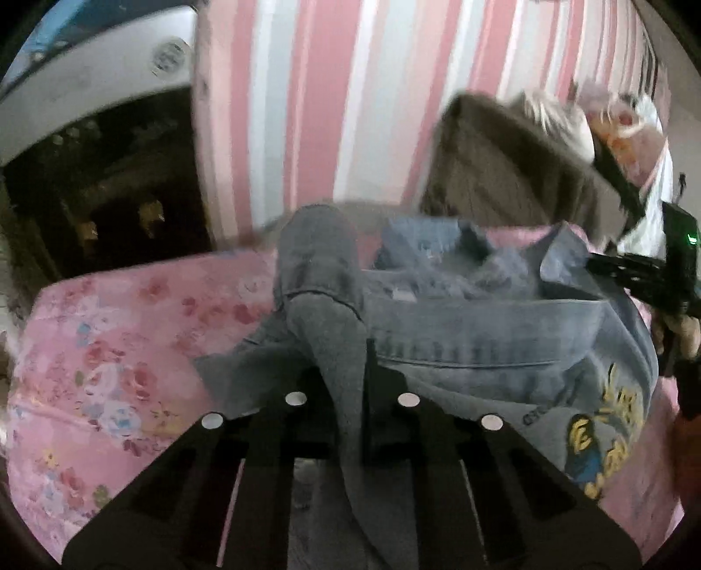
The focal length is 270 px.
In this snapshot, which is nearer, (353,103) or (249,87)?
(249,87)

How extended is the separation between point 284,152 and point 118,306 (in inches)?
22.00

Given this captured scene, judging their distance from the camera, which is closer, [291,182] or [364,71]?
[364,71]

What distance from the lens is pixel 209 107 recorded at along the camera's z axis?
1.503 feet

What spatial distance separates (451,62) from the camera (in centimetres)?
54.3

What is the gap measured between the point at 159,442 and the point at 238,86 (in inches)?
25.50

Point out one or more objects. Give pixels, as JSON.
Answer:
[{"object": "denim jacket", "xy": [482, 333]}]

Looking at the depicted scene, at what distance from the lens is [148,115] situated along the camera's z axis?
20.5 cm

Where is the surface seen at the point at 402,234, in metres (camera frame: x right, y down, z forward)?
(0.054, -0.049, 0.274)

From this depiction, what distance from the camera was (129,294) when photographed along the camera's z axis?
0.659 feet

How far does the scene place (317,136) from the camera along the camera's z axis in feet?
2.026

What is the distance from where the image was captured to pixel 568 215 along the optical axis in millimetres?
450

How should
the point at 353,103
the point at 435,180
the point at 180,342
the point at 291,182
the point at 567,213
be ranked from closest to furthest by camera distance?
the point at 180,342, the point at 567,213, the point at 353,103, the point at 291,182, the point at 435,180

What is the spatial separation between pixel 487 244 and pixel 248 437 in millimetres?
304

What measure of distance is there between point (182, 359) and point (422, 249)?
26.1 cm

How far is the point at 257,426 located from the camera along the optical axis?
67mm

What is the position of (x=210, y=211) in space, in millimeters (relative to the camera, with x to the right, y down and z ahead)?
(-213, -108, 365)

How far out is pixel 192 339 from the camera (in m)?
0.187
